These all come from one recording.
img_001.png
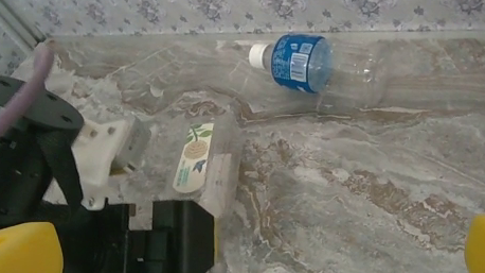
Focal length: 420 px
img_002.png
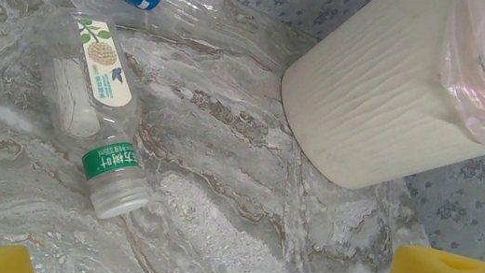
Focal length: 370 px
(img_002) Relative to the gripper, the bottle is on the left.
